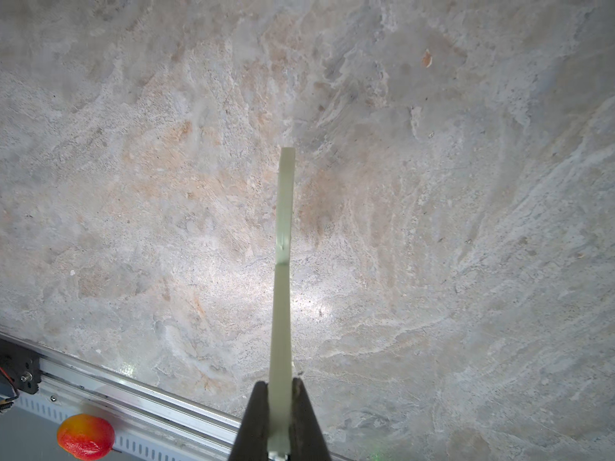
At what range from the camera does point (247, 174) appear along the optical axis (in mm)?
260

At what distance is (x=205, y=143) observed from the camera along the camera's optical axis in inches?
10.12

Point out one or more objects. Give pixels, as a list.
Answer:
- thin pale green brush (284, 223)

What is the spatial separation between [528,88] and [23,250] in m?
0.565

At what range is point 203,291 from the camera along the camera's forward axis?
288 millimetres

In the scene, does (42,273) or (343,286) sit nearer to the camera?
(343,286)

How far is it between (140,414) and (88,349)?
0.379 ft

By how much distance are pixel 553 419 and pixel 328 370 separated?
0.223m

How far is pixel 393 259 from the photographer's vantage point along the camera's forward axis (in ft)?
0.872

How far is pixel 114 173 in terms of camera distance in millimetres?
269

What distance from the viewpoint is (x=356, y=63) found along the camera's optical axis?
237mm

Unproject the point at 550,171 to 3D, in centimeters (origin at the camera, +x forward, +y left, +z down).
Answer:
(24.4, -19.3, -4.3)

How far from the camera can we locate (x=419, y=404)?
29.3cm

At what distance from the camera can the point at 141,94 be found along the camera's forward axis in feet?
0.828

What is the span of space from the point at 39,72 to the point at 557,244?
0.529 meters

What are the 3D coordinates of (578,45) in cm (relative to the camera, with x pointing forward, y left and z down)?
(22.8, -19.1, -12.3)

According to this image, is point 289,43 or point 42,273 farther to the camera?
point 42,273

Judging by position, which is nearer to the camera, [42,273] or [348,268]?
[348,268]
